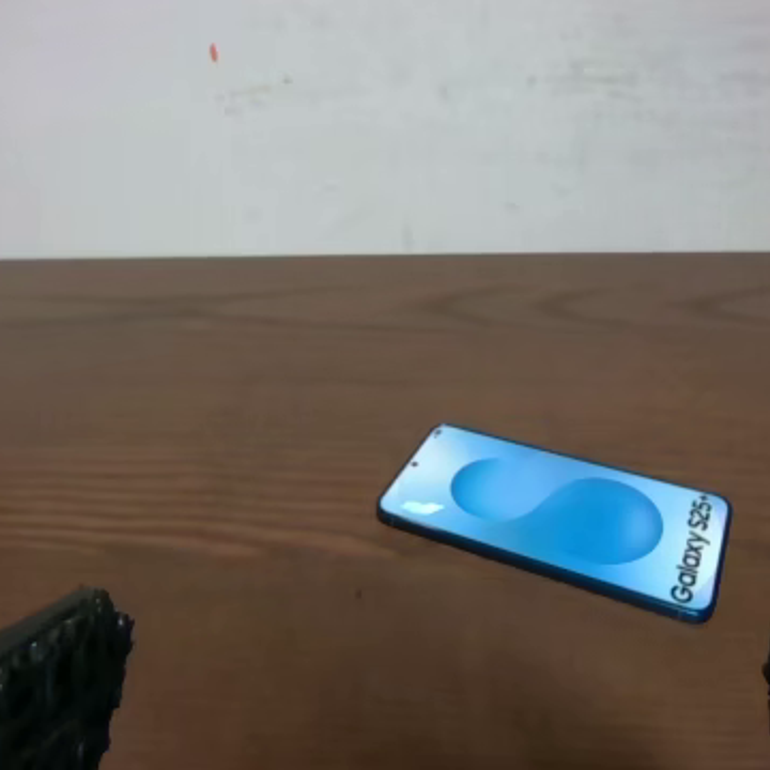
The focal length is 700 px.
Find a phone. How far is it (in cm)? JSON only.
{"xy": [602, 527], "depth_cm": 32.0}
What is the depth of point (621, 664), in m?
0.267
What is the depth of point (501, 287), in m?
0.542
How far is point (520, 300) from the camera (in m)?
0.523
